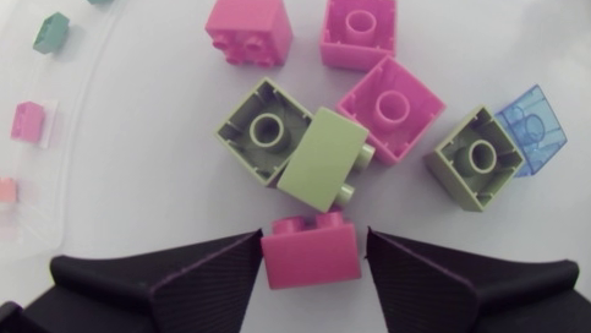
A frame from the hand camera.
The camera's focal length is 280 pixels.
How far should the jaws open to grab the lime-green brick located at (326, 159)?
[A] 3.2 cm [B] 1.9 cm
B
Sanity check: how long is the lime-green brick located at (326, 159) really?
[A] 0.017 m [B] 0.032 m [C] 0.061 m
B
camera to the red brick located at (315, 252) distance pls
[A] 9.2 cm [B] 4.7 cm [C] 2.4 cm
A
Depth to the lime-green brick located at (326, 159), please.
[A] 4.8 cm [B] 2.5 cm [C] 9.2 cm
C
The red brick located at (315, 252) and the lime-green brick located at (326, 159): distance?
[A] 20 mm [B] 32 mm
B
